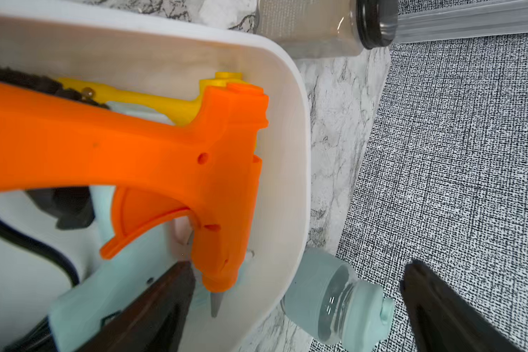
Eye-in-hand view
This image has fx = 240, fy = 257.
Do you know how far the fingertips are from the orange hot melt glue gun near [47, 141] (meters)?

0.090 meters

